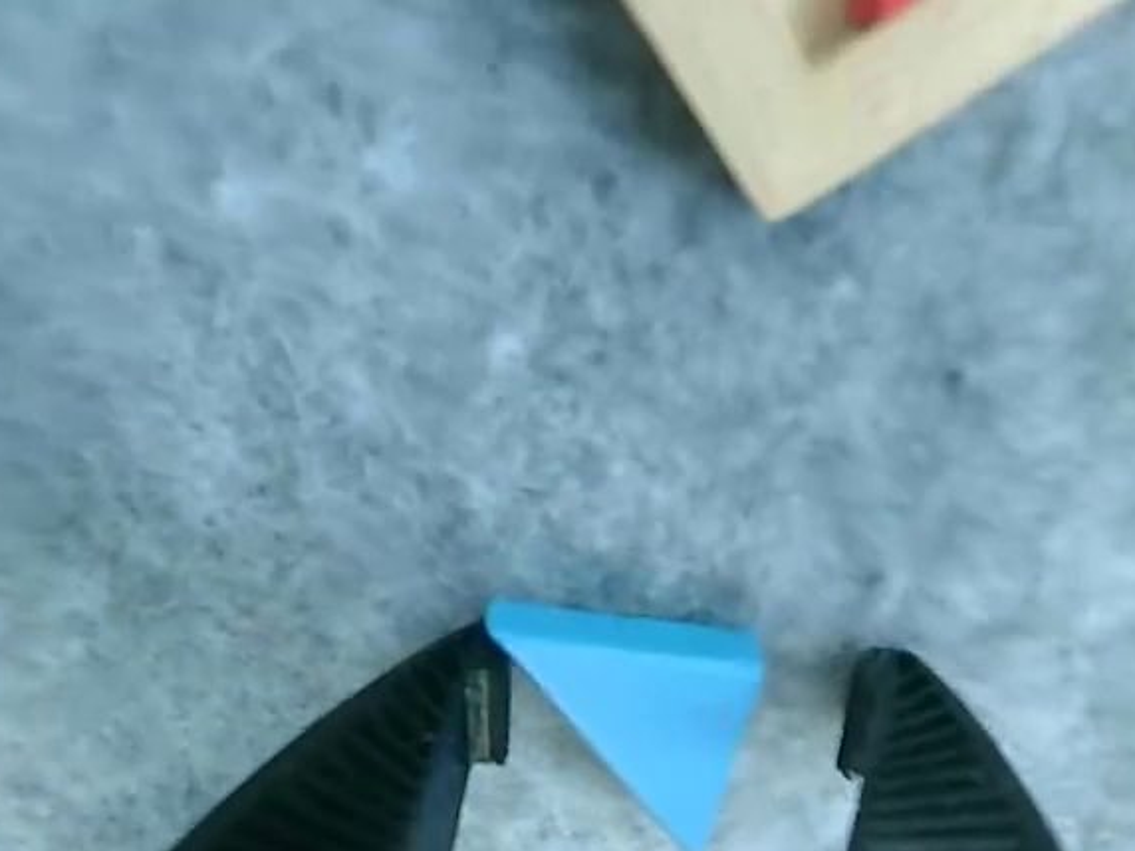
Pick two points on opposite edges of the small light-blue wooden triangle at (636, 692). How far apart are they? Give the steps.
True size ≈ 2.2 cm
Endpoints: (585, 740), (712, 625)
Size in the image = sqrt((712 - 585)^2 + (740 - 625)^2) = 171 px
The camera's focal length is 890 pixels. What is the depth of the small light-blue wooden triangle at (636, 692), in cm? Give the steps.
Distance from the camera = focal length * true size / size in the image = 890 * 2.2 / 171 = 11.5 cm
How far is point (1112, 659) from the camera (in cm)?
11.2
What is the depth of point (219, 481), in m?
0.108
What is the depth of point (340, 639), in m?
0.118
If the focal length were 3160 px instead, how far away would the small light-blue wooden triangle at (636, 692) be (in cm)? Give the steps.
Distance from the camera = focal length * true size / size in the image = 3160 * 2.2 / 171 = 40.7 cm
